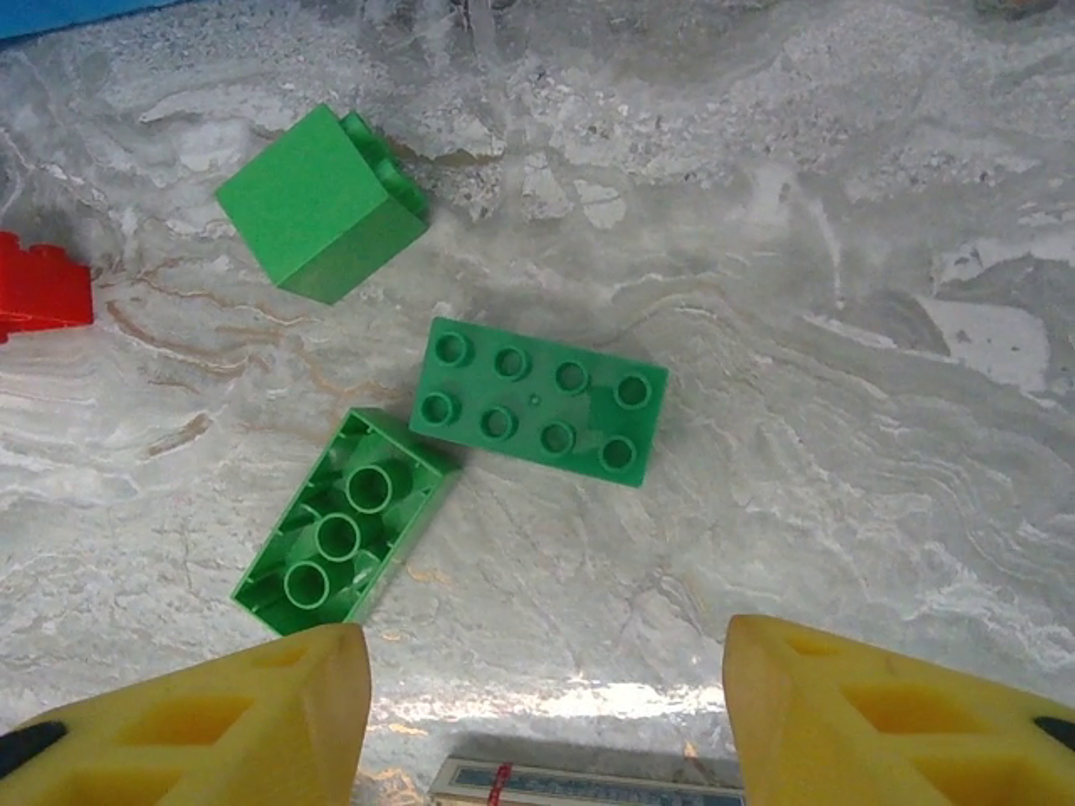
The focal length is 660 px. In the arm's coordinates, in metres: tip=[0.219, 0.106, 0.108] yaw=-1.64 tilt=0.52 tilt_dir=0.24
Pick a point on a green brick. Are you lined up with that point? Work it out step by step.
Green brick: at (375, 487)
Going straight down, the gripper lands at: (602, 543)
Error right in the image ≈ -0.060 m
Error up in the image ≈ 0.018 m
Image right, in the arm's axes = (cos(yaw), sin(yaw)) = (cos(-1.64), sin(-1.64)) = (-0.069, -0.998)
Image up, in the arm's axes = (-sin(yaw), cos(yaw)) = (0.998, -0.069)
Move = error right × image right + error up × image up = -0.060 × (-0.069, -0.998) + 0.018 × (0.998, -0.069) = (0.022, 0.059) m
Target = tip + move = (0.219, 0.106) + (0.022, 0.059) = (0.241, 0.165) m
Distance to move = √(0.022² + 0.059²) = 0.063 m
Lined up (within 0.02 m)? 0.063 ≥ 0.02, so no
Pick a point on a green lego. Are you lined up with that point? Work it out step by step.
Green lego: at (323, 205)
Going straight down, the gripper lands at: (602, 543)
Error right in the image ≈ -0.065 m
Error up in the image ≈ 0.091 m
Image right, in the arm's axes = (cos(yaw), sin(yaw)) = (cos(-1.64), sin(-1.64)) = (-0.069, -0.998)
Image up, in the arm's axes = (-sin(yaw), cos(yaw)) = (0.998, -0.069)
Move = error right × image right + error up × image up = -0.065 × (-0.069, -0.998) + 0.091 × (0.998, -0.069) = (0.095, 0.059) m
Target = tip + move = (0.219, 0.106) + (0.095, 0.059) = (0.314, 0.165) m
Distance to move = √(0.095² + 0.059²) = 0.112 m
Lined up (within 0.02 m)? 0.112 ≥ 0.02, so no
